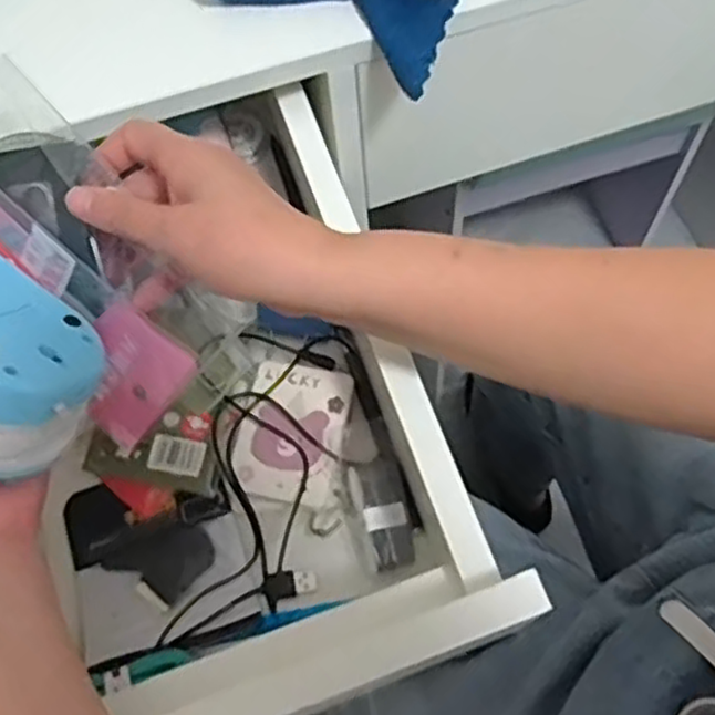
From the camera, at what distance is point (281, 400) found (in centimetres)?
49.4

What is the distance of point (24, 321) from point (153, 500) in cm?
16.9

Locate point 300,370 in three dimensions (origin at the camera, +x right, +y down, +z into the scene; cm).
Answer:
(-3.6, 0.7, 50.3)

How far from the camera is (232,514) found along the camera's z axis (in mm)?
485

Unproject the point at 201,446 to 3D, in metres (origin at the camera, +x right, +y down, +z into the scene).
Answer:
(-0.095, 0.054, 0.492)

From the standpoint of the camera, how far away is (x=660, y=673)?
39.0 cm

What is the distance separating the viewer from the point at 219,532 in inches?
18.89

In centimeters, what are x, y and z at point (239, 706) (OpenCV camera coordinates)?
(-5.0, 14.7, 34.9)

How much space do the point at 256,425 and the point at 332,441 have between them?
0.155ft

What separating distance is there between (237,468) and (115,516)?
3.20 inches

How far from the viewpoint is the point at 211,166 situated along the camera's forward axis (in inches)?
13.82

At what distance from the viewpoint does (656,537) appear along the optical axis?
1.750ft

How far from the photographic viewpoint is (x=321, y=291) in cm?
34.3

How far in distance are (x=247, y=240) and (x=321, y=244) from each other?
0.032m

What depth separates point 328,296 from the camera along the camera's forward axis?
0.343m

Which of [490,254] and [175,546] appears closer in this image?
[490,254]

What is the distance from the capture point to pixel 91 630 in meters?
0.457

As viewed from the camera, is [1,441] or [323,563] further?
[323,563]

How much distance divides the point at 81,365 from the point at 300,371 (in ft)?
0.565

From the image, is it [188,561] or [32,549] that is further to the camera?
[188,561]

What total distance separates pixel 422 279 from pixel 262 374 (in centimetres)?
18.6
